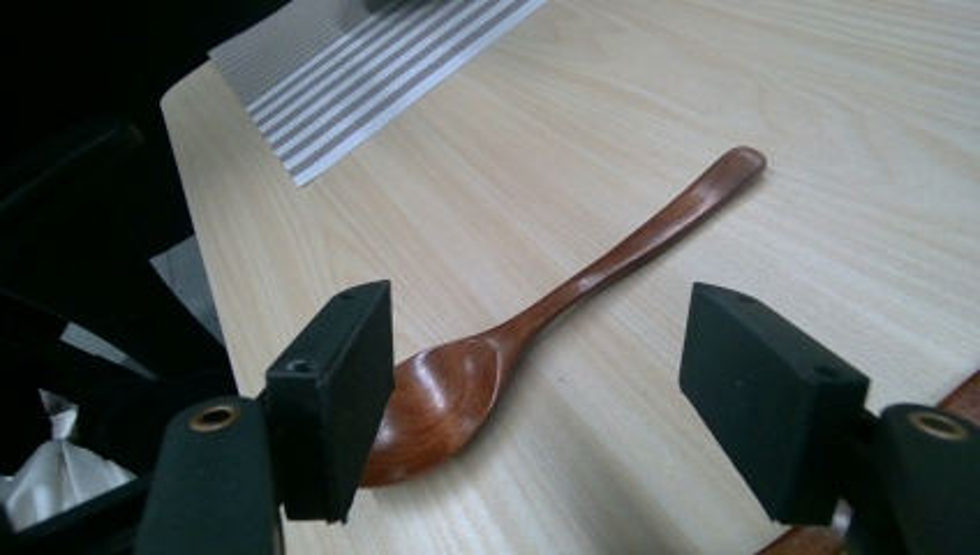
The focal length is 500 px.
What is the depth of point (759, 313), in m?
0.086
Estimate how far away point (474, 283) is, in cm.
20.4
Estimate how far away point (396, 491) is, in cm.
16.5
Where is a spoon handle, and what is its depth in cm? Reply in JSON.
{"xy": [740, 165], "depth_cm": 18.0}
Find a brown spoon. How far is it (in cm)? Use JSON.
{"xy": [451, 378], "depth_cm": 17.1}
